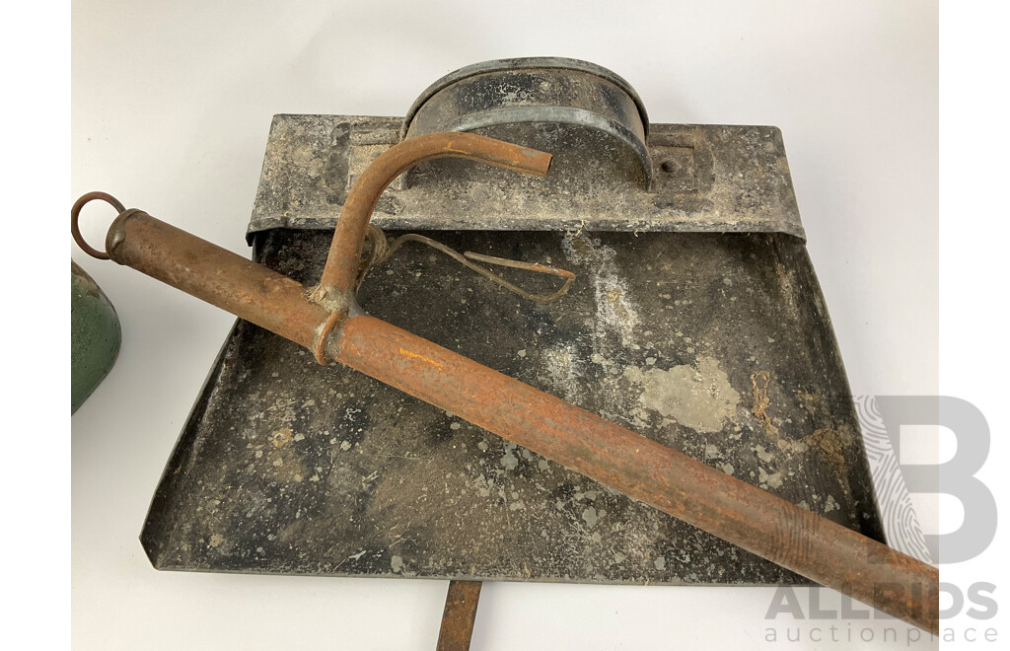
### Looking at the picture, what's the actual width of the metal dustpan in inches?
11.9

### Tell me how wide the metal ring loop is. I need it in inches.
1.1

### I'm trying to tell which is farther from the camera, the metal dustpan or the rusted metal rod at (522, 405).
metal dustpan

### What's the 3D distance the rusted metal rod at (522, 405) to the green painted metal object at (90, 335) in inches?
8.7

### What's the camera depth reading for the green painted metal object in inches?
18.8

